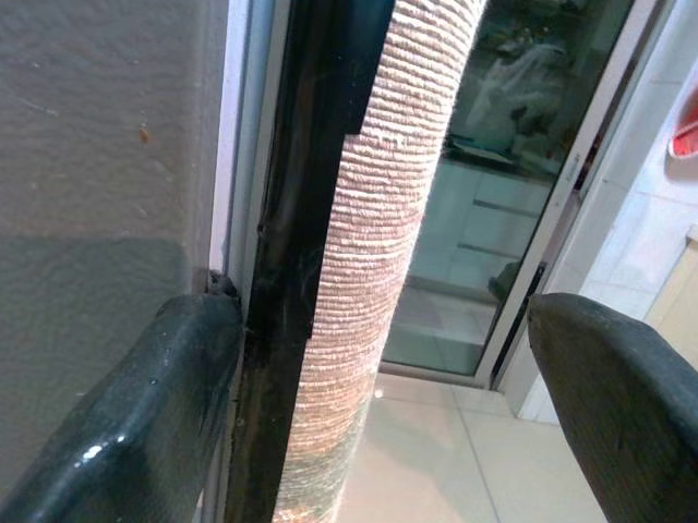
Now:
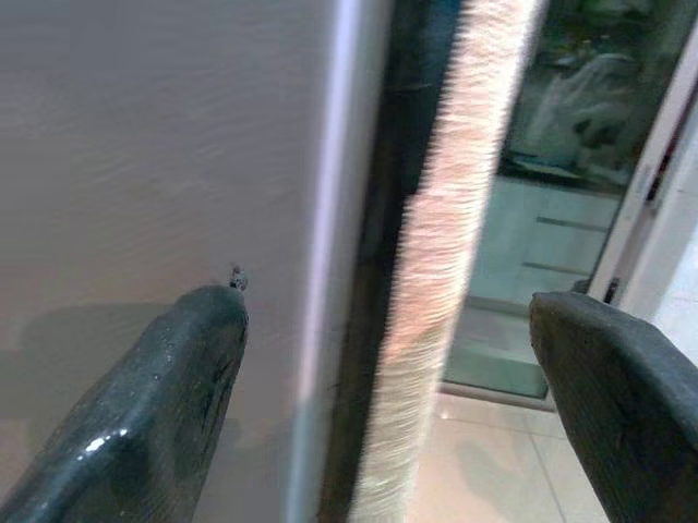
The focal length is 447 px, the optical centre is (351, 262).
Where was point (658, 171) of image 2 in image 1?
[586, 162]
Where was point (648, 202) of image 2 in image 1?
[576, 190]
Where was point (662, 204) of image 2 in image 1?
[588, 193]
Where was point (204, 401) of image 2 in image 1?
on the gripper
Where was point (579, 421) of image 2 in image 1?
on the gripper
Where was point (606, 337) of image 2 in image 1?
on the gripper
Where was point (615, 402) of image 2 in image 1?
on the gripper
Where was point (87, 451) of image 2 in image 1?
on the gripper
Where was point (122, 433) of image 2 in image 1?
on the gripper
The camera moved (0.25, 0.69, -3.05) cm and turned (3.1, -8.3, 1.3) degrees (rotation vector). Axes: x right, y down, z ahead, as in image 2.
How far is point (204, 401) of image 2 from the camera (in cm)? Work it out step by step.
Same point in image 1: it moves with the camera, so can't triangulate
Depth by eye ≈ 7.2 cm
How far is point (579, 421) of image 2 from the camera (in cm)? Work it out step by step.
Same point in image 1: it moves with the camera, so can't triangulate
Depth by eye ≈ 7.9 cm
